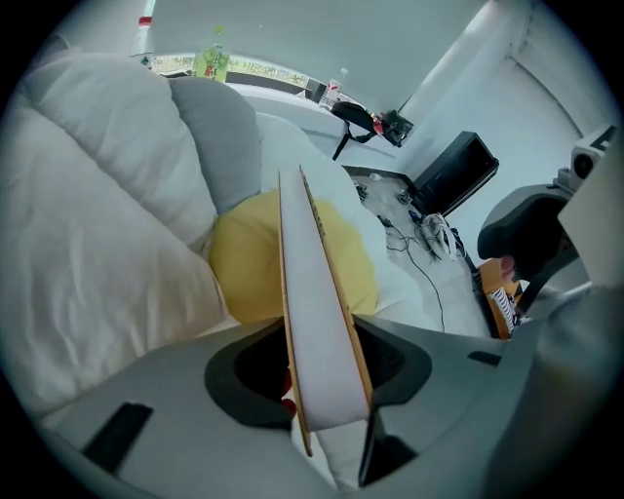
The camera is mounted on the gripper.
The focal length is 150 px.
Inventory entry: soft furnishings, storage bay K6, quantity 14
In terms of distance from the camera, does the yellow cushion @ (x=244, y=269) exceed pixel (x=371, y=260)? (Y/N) N
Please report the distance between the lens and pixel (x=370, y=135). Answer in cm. 79.1
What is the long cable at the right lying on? the floor
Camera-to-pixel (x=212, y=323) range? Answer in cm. 18.3
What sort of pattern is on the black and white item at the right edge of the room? stripes
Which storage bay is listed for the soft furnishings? K6
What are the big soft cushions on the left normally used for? sitting or leaning on comfortably
